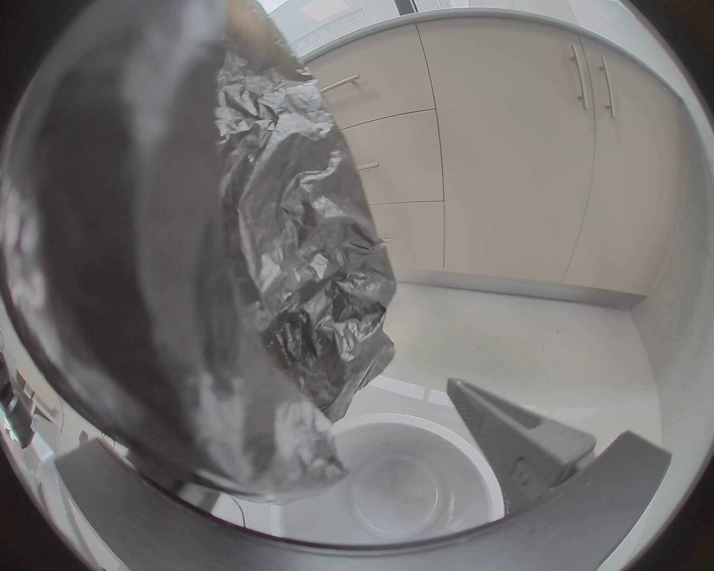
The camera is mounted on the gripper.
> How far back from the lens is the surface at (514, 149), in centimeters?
29.0
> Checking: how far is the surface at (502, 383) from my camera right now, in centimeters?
36.7
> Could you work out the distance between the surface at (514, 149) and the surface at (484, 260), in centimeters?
30.0
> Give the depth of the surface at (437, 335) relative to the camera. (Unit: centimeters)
52.9
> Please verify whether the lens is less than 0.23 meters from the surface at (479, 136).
no
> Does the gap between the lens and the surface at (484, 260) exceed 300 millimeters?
yes
